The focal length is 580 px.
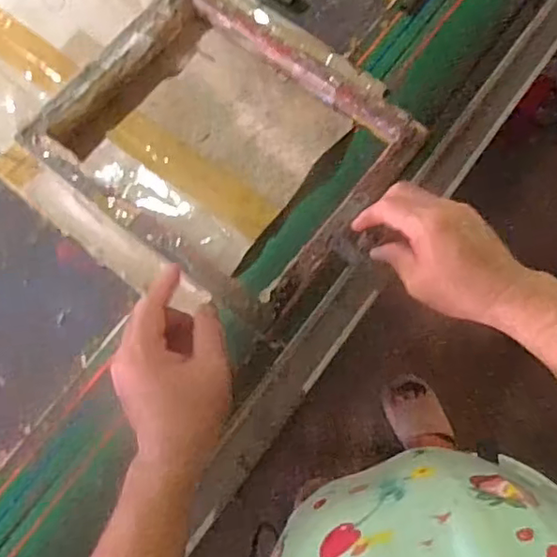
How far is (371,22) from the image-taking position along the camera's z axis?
66.2 centimetres

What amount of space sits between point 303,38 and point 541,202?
1.424 metres

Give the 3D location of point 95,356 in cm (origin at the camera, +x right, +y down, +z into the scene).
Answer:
(-17.8, 7.5, 57.9)

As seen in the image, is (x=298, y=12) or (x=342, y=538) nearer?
(x=342, y=538)

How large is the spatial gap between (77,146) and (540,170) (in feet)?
5.134

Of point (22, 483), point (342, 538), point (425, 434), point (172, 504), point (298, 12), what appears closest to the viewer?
point (342, 538)

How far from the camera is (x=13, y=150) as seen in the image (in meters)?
0.645

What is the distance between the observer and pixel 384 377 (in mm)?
1478

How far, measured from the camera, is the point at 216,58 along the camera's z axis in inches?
25.66

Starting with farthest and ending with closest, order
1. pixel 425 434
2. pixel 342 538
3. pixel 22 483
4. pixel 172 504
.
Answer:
pixel 425 434, pixel 22 483, pixel 172 504, pixel 342 538

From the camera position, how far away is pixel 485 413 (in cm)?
144.3

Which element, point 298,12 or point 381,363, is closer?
point 298,12

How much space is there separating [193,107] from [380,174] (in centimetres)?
22.6

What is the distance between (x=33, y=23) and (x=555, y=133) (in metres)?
1.546

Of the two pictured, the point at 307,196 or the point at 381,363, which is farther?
the point at 381,363

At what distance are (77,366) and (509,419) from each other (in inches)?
46.08

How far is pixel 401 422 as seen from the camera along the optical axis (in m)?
1.415

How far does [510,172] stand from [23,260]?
1.627 meters

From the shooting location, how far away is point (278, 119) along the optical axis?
61.7 centimetres

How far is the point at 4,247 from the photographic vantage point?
0.625 m

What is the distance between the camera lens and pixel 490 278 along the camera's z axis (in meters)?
0.446

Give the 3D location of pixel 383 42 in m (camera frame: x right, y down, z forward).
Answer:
(0.123, -0.274, 0.651)

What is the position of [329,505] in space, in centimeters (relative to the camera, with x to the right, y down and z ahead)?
(3.9, 16.7, 43.4)
